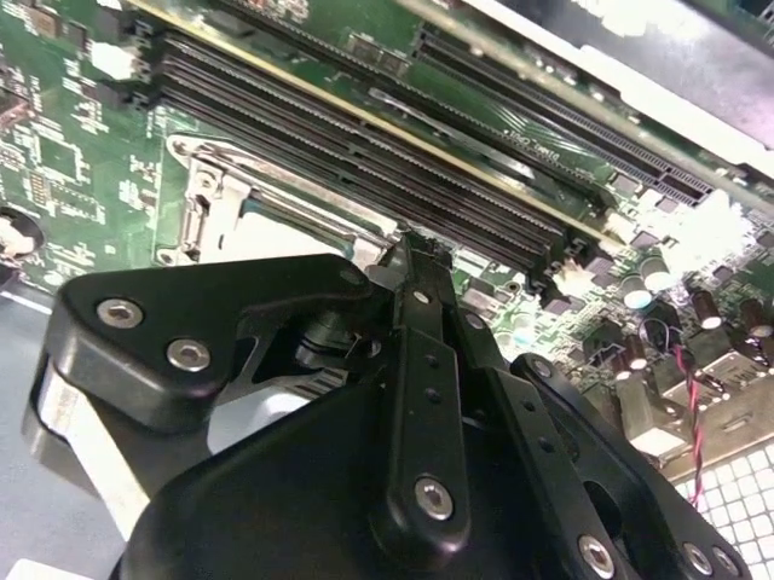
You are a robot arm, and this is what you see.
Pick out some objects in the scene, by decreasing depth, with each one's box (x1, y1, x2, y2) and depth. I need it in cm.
1. red and black wire: [672, 344, 704, 507], 15.5 cm
2. white grid panel: [676, 443, 774, 580], 15.3 cm
3. green motherboard: [0, 0, 774, 369], 13.4 cm

